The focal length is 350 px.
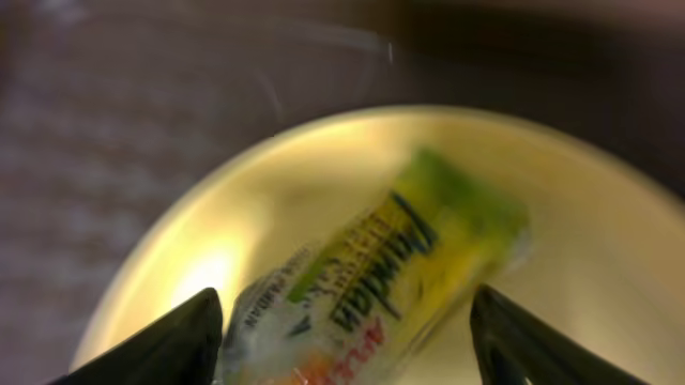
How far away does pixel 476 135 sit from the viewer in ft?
0.341

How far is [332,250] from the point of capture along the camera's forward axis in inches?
3.89

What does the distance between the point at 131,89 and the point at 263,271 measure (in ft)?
0.285

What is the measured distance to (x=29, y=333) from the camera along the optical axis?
0.119 metres

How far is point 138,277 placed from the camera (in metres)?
0.108

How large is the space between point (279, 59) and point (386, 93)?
42 millimetres

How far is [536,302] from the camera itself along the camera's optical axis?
0.351ft

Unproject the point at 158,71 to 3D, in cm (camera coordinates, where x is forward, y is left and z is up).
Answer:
(13.1, 6.9, 4.6)

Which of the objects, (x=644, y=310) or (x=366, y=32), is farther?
(x=366, y=32)

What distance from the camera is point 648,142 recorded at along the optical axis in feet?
0.376

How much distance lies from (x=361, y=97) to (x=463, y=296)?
0.075 meters

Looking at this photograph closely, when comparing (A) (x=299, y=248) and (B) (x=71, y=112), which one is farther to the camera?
(B) (x=71, y=112)

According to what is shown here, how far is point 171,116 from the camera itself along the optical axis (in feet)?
0.421

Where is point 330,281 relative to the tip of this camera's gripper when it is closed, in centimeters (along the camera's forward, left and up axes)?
(0.1, 0.2, 1.0)

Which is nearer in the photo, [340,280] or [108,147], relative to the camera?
[340,280]

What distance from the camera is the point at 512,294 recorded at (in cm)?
10.8

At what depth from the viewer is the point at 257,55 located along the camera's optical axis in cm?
12.9

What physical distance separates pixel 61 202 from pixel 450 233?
0.451 ft

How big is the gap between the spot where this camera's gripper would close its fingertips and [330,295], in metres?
0.007

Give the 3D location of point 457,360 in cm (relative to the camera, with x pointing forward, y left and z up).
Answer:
(10.7, -3.6, -5.2)

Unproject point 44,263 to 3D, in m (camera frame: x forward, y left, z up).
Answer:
(0.123, 0.105, -0.026)

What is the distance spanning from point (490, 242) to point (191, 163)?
0.105 m

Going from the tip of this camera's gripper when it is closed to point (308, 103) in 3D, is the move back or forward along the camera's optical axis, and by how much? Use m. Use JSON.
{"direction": "forward", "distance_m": 0.031}

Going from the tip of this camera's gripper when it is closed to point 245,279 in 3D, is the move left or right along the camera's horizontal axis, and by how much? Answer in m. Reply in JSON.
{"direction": "left", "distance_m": 0.030}
